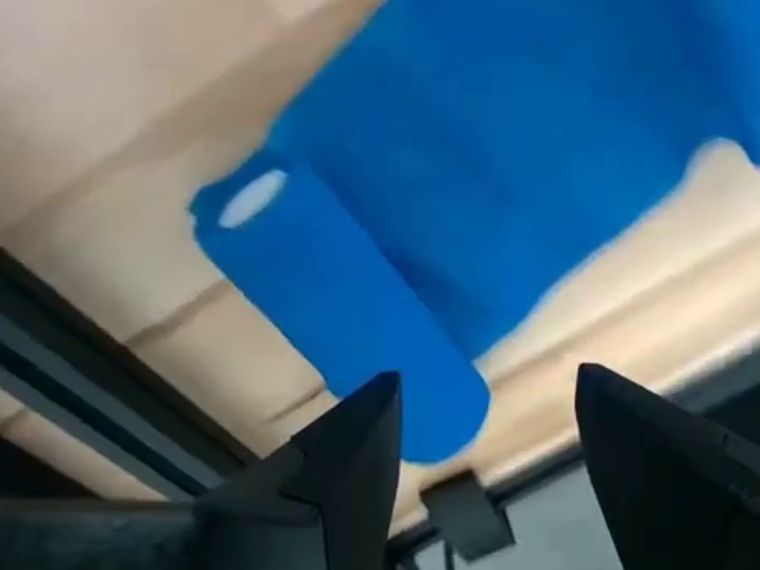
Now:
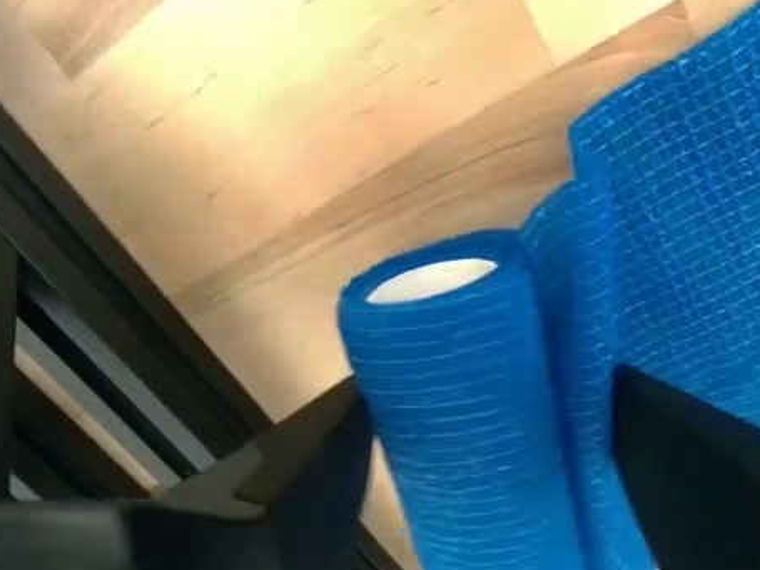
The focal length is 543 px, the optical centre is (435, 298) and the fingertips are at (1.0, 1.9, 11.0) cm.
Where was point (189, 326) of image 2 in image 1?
[19, 262]
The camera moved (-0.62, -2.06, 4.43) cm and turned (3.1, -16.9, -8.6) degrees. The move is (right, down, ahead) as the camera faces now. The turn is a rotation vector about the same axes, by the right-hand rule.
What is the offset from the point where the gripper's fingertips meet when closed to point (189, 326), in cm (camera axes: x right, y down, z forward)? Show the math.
In image 1: (19, 262)
Lens distortion: small
Without the rotation = (19, 262) rotated by (-3.1, 16.9, 8.6) degrees = (238, 253)
Disparity in y = 253 − 326 = -73 px
Pixels from centre = 253 − 298 = -45 px
Depth = (focal length × move down − pixels from centre × move ahead) ÷ disparity = (543 × (-2.06) − (-45) × 4.43) ÷ (-73) = (-1118.58 − (-199.35)) ÷ (-73) = -919.23 ÷ (-73) = 12.6 cm
Right of the camera = (x − centre x) × depth ÷ focal length = (189 − 435) × 12.6 ÷ 543 = -5.7 cm
Down from the camera = (y − centre y) × depth ÷ focal length = (326 − 298) × 12.6 ÷ 543 = 0.6 cm
Offset = (right, down, depth) − fingertips = (-5.7, 0.6, 12.6) − (1.0, 1.9, 11.0) = (-6.7, -1.3, 1.6) cm
Between the fingers? no
